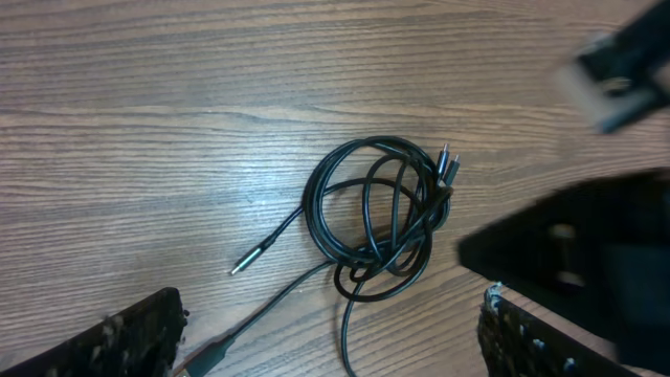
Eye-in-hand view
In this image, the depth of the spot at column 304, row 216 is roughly 11.7 inches.
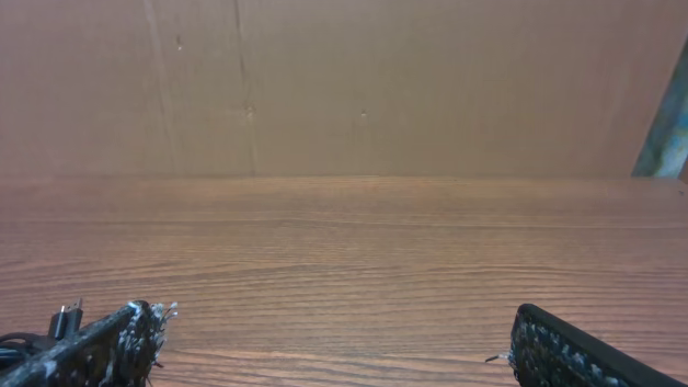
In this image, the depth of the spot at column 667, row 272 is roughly 15.4 inches.
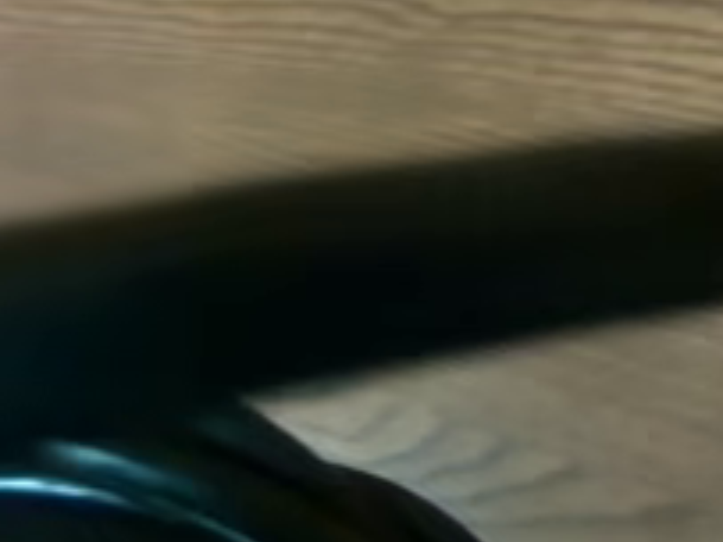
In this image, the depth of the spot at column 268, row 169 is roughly 20.6 inches.
